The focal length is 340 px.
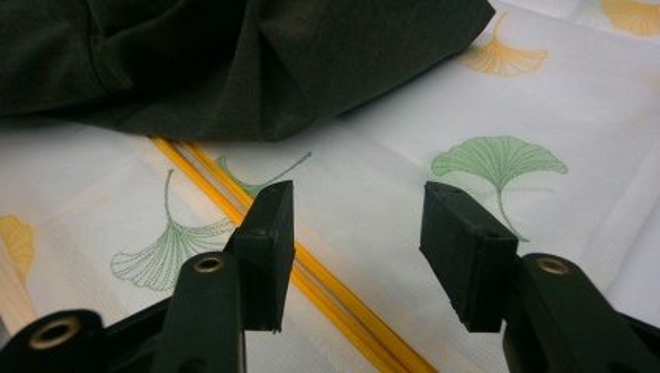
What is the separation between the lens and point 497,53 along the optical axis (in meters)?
0.205

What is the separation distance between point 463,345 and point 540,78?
0.155m

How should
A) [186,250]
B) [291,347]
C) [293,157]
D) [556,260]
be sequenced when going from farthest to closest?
[293,157]
[186,250]
[291,347]
[556,260]

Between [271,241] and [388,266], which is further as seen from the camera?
[388,266]

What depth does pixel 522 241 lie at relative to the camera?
0.132 meters

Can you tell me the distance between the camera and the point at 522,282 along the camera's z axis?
6.5 centimetres

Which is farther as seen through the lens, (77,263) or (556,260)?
(77,263)

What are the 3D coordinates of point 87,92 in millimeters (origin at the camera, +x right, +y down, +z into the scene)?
(-131, -51, 181)

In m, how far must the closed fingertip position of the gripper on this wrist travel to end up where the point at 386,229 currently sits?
0.034

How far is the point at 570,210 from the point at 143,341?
6.09 inches

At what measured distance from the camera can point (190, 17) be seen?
0.154 metres

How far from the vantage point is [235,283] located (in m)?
0.062

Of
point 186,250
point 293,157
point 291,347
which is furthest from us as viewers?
point 293,157

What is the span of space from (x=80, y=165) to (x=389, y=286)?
0.585 feet

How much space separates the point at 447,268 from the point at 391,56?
12.2 cm

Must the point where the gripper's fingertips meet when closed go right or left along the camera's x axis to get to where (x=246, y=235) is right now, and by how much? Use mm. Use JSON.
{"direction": "left", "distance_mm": 26}

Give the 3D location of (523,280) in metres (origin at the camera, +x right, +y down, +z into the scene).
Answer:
(0.037, 0.018, 0.064)

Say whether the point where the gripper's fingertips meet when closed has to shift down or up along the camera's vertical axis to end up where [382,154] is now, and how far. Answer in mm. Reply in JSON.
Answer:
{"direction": "up", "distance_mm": 22}

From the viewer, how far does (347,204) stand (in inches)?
5.91

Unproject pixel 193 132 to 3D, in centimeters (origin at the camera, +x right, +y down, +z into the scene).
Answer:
(-7.0, -2.8, 17.5)

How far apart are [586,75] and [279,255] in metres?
0.204

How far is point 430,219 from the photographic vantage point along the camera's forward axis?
9.3cm

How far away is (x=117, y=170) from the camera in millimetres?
180

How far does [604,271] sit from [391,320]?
0.266 feet

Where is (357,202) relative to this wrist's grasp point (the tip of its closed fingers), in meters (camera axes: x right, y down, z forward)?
(0.003, 0.001, 0.038)

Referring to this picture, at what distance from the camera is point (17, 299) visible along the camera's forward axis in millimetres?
143

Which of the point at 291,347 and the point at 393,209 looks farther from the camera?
the point at 393,209
